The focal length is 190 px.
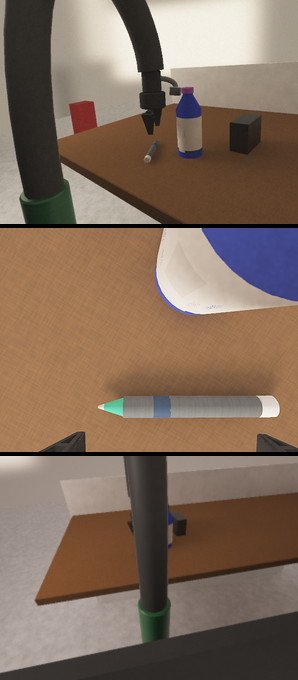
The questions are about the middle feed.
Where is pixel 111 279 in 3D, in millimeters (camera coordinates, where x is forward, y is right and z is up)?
(146, -29, 46)

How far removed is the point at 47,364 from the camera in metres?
0.151

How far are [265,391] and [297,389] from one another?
0.027 metres

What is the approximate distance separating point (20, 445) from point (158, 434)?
0.375ft

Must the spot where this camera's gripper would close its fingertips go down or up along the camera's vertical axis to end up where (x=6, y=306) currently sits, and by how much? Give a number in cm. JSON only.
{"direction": "up", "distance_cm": 7.9}

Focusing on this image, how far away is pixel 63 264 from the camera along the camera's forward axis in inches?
5.65

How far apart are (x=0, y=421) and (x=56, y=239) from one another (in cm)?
15.0

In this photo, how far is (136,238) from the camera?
143 mm

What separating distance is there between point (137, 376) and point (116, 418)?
0.039 m

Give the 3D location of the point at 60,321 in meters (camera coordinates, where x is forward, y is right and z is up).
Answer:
(0.148, -0.069, 0.014)

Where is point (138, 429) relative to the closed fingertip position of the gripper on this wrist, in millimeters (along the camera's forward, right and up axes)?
(60, -20, -21)

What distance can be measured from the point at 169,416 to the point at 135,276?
109 millimetres

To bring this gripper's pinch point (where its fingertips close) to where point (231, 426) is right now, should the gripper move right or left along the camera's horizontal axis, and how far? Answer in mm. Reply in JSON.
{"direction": "right", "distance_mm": 58}

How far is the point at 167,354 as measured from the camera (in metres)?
0.153

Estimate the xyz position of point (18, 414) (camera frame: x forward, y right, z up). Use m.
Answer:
(0.154, -0.106, -0.060)

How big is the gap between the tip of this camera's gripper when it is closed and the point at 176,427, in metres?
0.065

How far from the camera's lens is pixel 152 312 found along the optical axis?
0.490ft

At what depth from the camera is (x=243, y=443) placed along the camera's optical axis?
0.164 meters

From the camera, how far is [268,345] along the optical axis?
0.510 ft

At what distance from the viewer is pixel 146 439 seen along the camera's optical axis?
0.160 metres

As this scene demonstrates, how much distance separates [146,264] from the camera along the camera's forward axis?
0.146m

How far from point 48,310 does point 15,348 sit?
1.57 inches
